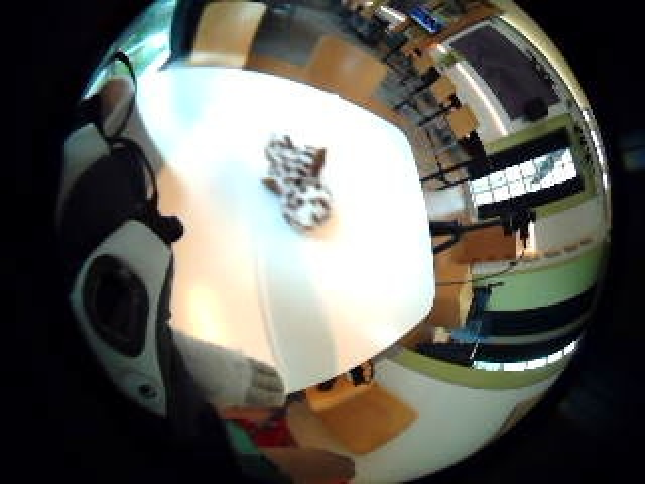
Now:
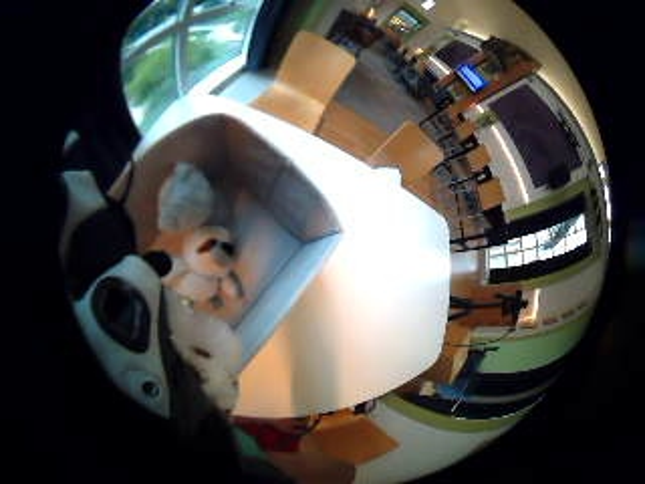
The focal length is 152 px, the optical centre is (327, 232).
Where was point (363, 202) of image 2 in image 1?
[259, 103]
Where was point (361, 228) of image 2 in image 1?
[254, 127]
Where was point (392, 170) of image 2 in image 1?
[332, 94]
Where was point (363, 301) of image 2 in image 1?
[263, 215]
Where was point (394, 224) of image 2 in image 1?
[311, 122]
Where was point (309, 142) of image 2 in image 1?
[198, 74]
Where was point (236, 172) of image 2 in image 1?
out of view
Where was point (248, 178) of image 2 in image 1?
out of view
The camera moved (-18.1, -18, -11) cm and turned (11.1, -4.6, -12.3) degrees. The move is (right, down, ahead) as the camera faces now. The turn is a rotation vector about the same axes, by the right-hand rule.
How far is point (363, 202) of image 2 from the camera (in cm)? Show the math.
Match in image 1: (259, 103)
Lens distortion: too large to triangulate
Depth by eye ~ 44.0 cm
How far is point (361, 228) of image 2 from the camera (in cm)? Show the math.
Match in image 1: (254, 127)
Lens distortion: too large to triangulate
Depth by eye ~ 41.7 cm
